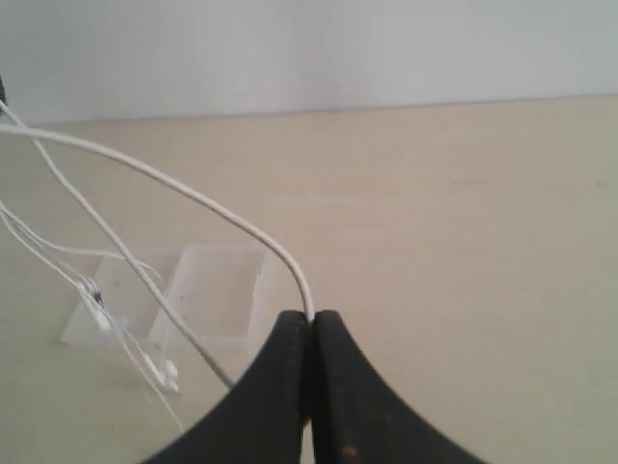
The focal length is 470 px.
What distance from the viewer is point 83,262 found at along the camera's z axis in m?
0.533

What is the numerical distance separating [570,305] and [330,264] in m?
0.202

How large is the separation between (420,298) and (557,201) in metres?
0.167

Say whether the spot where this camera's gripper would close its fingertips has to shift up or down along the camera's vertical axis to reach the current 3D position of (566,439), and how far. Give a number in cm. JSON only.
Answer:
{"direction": "down", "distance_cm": 11.8}

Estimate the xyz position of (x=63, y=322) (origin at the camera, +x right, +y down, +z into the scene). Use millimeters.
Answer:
(-243, 109, 478)

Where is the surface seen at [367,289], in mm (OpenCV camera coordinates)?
(54, 69, 428)

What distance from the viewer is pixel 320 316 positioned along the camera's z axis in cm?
11.2

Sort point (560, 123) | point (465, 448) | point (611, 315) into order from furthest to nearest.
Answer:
point (560, 123) → point (611, 315) → point (465, 448)

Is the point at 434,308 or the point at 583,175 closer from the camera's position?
the point at 434,308

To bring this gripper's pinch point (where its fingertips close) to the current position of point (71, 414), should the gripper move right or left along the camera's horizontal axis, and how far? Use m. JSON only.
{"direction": "left", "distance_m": 0.199}

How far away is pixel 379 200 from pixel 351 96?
6.89 inches

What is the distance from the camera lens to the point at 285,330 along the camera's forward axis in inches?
4.07

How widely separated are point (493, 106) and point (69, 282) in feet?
1.705

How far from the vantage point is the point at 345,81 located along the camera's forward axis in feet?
1.952

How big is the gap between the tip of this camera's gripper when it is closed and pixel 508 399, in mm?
283

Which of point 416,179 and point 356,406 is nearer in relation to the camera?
point 356,406

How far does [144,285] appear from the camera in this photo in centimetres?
48.7

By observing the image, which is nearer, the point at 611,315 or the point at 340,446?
the point at 340,446

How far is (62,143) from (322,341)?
723 mm

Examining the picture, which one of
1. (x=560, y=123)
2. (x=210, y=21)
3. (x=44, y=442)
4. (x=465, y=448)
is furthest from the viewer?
(x=210, y=21)

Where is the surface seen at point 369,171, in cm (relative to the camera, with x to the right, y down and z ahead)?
(7.0, -4.6, 53.5)

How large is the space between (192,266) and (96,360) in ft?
0.397

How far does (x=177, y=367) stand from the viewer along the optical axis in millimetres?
416

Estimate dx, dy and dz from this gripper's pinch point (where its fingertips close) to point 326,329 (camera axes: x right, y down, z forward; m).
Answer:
(0.005, -0.007, -0.016)

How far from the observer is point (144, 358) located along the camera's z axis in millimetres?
430

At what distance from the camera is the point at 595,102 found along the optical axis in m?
0.535

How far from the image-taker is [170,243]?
52.4 centimetres
